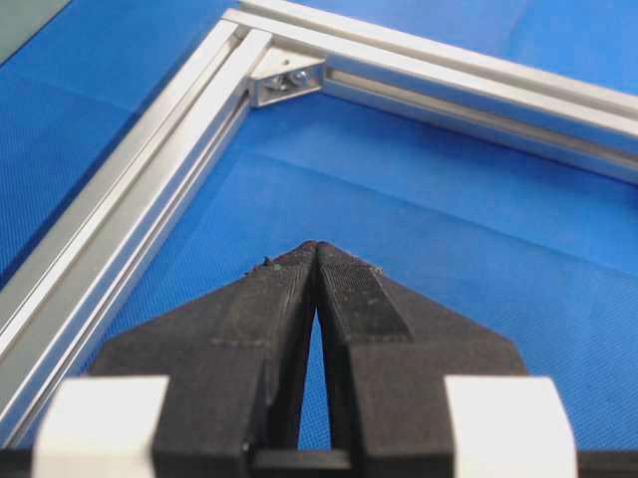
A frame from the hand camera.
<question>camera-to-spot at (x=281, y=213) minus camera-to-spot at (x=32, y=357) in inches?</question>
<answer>2.8 inches</answer>
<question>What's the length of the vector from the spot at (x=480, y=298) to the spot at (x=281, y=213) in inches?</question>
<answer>3.6 inches</answer>
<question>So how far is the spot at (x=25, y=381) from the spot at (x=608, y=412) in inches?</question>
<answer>8.0 inches</answer>
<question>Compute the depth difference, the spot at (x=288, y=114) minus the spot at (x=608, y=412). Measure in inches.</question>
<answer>3.4 inches</answer>
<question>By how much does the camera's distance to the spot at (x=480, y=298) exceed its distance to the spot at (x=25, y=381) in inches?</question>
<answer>2.2 inches</answer>
